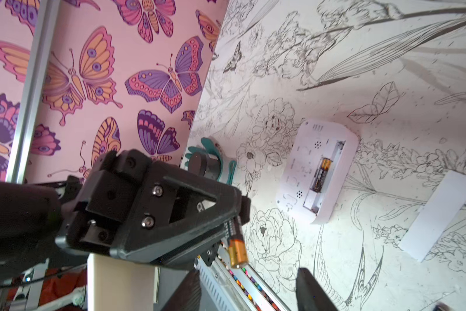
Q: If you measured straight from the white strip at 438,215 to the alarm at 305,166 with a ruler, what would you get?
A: Taking depth into account, the white strip at 438,215 and the alarm at 305,166 are 15.0 cm apart.
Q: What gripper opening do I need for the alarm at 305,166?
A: The alarm at 305,166 measures 8.6 cm across.
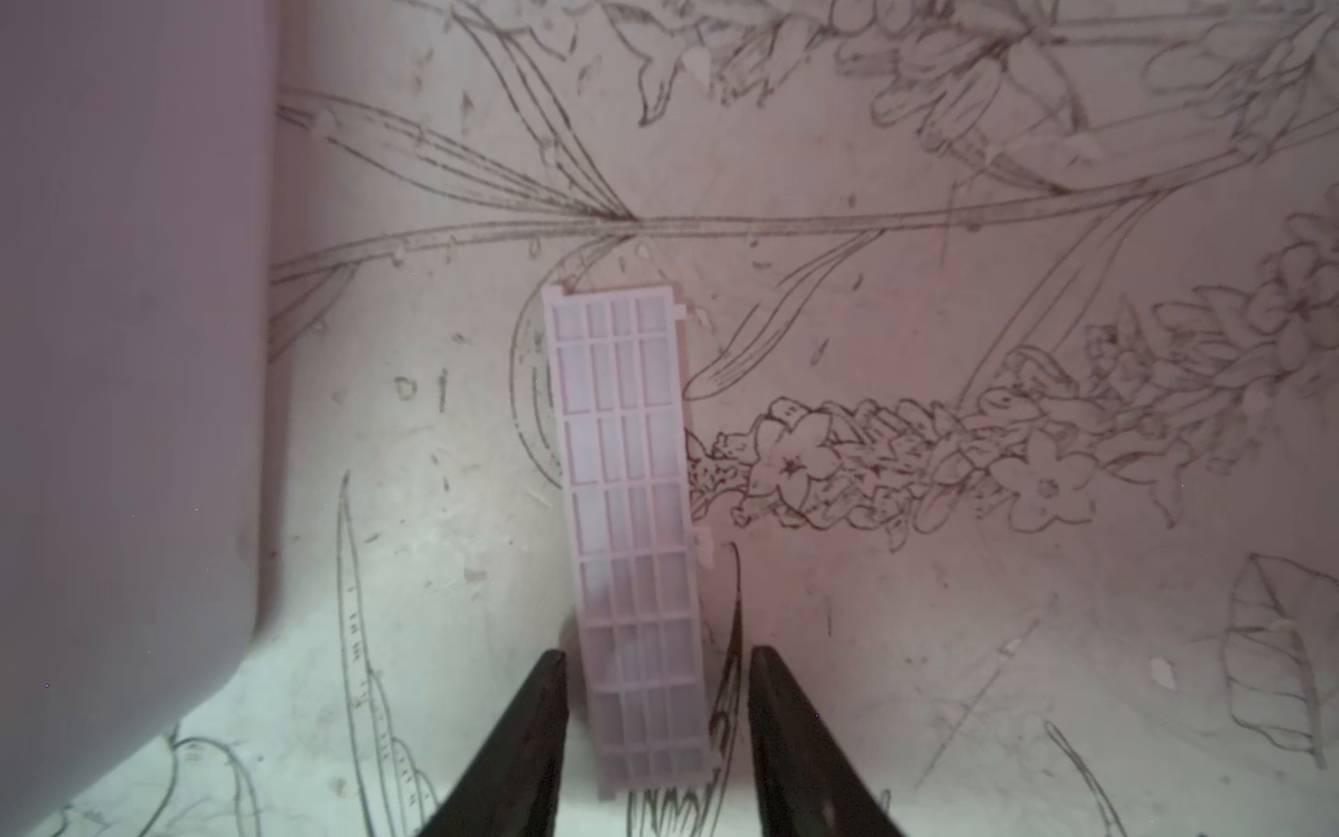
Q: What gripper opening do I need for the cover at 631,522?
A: The cover at 631,522 measures 2.5 cm across.
